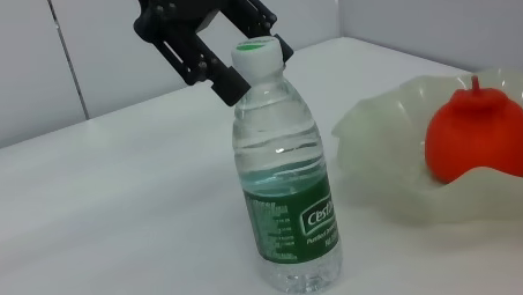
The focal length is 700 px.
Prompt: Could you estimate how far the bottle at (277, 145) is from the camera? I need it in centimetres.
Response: 45.5 centimetres

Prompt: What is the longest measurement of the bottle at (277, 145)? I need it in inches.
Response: 7.1 inches

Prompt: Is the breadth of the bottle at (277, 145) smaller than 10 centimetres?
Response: yes

